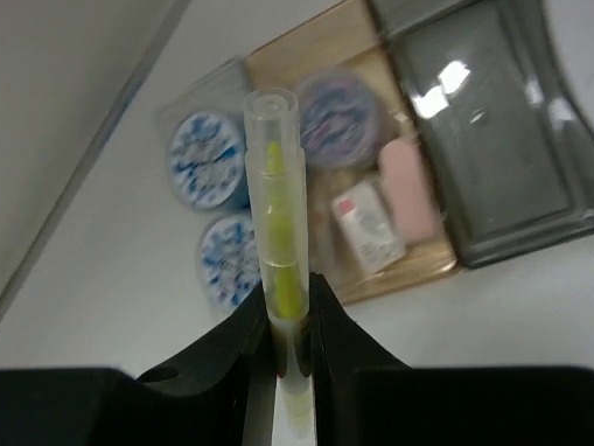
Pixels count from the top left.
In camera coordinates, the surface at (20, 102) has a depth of 36 centimeters.
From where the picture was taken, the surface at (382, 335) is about 32 centimeters away.
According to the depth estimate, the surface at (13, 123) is 37 centimeters from the camera.
